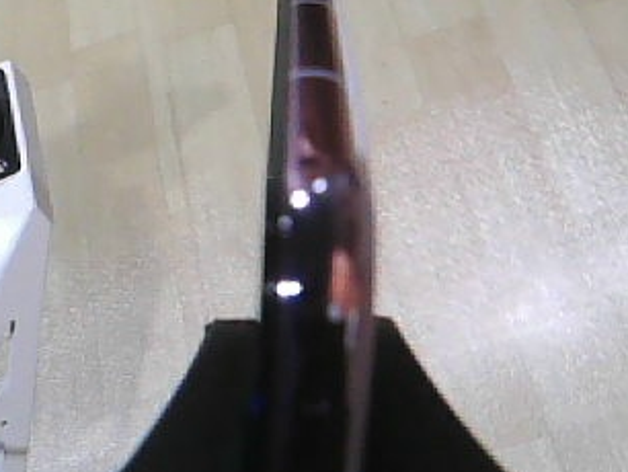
1. Find the distance between point (374,50) and the camera. No need to be exact. Write numbers in words.
one hundred fifty-two centimetres
2. point (273,140) further than 4 centimetres from cam
Yes or no?
yes
3. Which of point (485,56) and point (234,349) is at the greater distance from the camera?
point (485,56)
